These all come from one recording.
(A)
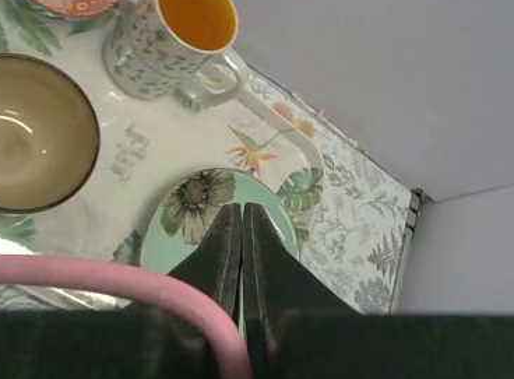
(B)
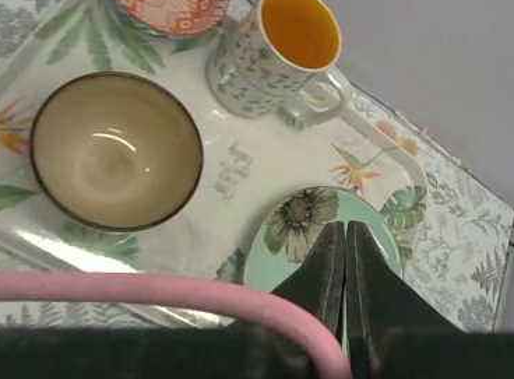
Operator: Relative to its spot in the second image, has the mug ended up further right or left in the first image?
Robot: Left.
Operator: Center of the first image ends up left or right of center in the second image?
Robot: Right.
